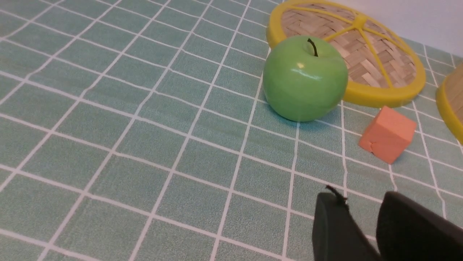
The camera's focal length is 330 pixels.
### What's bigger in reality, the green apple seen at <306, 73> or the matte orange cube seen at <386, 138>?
the green apple

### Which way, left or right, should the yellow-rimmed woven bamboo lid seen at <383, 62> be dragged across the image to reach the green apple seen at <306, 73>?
left

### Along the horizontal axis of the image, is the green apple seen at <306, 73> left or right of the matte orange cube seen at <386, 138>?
left

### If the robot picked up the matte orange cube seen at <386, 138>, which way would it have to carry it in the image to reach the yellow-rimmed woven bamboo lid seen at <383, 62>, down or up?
up

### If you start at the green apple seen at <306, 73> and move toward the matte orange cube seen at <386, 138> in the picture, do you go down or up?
down

